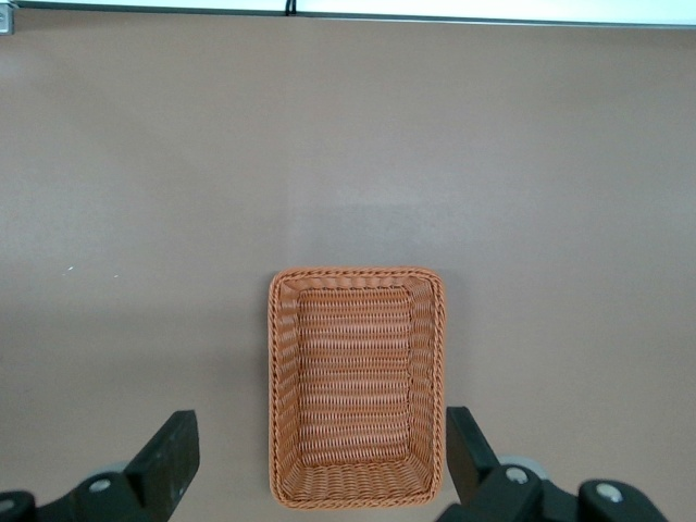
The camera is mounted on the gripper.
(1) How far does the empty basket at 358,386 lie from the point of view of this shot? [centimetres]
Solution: Around 64.1 cm.
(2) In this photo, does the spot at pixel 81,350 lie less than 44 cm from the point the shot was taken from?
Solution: no
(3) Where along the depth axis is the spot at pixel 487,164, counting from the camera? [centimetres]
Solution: I'd estimate 64.4 cm.
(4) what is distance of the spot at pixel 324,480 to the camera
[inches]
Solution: Maybe 24.5 in.
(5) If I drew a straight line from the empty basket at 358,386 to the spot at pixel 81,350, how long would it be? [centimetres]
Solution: Just about 42.0 cm.
